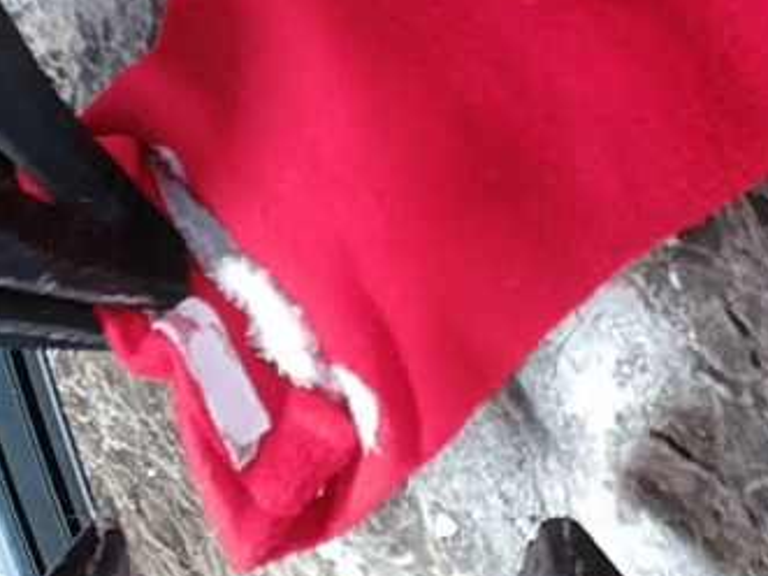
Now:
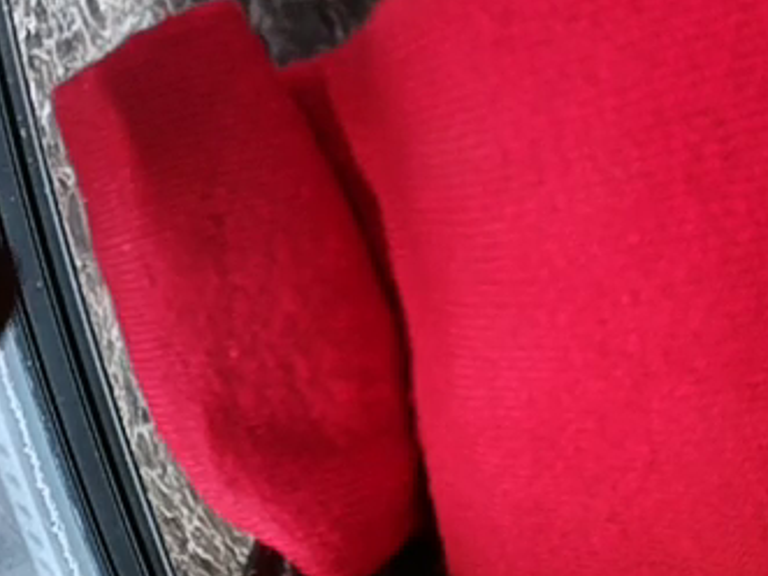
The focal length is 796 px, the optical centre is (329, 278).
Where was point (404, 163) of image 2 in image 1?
[291, 1]
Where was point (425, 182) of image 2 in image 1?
[304, 7]
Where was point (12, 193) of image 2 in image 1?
out of view
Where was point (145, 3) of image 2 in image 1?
out of view
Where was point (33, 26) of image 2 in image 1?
out of view
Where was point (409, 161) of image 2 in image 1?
out of view
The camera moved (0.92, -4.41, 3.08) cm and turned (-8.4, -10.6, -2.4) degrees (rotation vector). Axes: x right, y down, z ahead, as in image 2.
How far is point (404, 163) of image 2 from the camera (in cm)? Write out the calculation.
Same point in image 1: (291, 1)
Lens distortion: too large to triangulate
Estimated depth: about 6.9 cm
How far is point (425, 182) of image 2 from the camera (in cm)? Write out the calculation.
Same point in image 1: (304, 7)
Lens distortion: too large to triangulate
Estimated depth: about 6.7 cm
